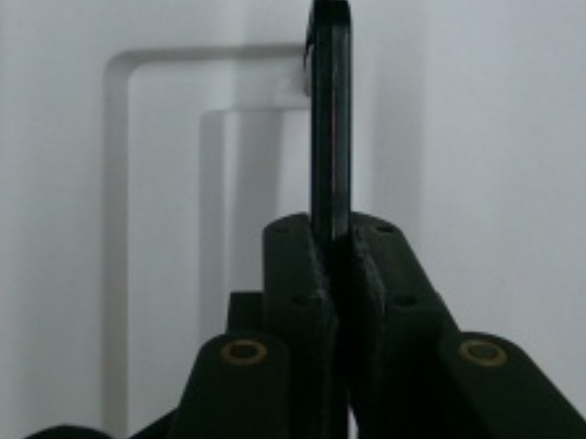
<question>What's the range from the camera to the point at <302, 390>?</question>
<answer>82 mm</answer>
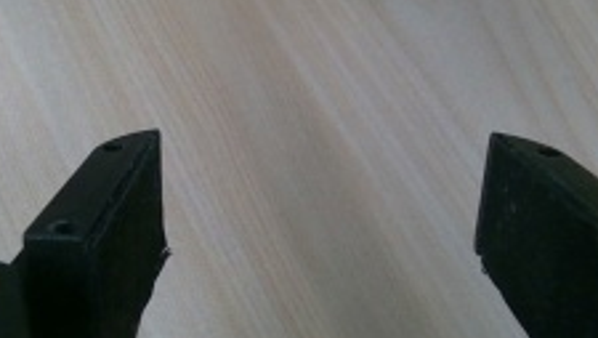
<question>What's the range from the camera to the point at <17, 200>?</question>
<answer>183 mm</answer>
